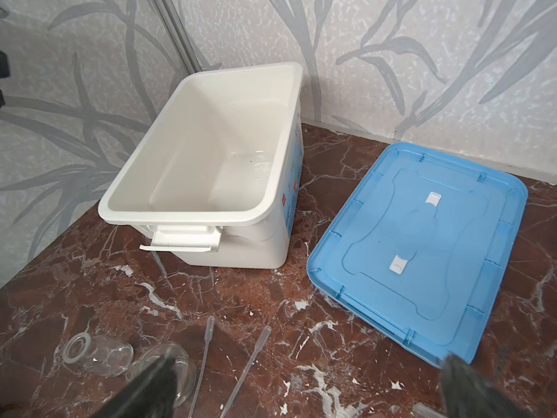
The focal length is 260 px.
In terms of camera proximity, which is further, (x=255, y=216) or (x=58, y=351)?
(x=58, y=351)

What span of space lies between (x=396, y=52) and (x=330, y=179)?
24.4 cm

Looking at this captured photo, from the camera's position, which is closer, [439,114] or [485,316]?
[485,316]

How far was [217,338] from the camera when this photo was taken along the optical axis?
0.401m

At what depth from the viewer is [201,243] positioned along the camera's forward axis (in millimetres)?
328

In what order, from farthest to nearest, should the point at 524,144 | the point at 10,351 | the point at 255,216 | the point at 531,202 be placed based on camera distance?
the point at 10,351
the point at 524,144
the point at 531,202
the point at 255,216

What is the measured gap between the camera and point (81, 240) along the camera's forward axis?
597 mm

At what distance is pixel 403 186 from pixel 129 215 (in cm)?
43.0

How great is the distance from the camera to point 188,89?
526 millimetres

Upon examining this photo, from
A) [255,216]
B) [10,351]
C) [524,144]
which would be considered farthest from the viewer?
[10,351]

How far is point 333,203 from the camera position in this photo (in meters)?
0.491

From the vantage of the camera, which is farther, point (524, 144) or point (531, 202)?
point (524, 144)

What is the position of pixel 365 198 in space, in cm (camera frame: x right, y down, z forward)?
(16.0, -1.7, 46.9)

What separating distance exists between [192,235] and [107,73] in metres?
0.542

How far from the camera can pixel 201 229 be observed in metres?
0.327

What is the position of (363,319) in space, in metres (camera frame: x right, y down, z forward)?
(0.121, 0.148, 0.361)

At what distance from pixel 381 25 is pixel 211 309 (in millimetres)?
531

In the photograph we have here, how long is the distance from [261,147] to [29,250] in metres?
0.559

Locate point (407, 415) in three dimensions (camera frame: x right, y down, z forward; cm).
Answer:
(15.1, 22.7, 29.0)

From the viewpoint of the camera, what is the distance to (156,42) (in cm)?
72.3

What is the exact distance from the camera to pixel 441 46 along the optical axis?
1.364 ft

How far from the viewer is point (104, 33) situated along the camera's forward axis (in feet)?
2.083

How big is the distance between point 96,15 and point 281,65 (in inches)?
17.26
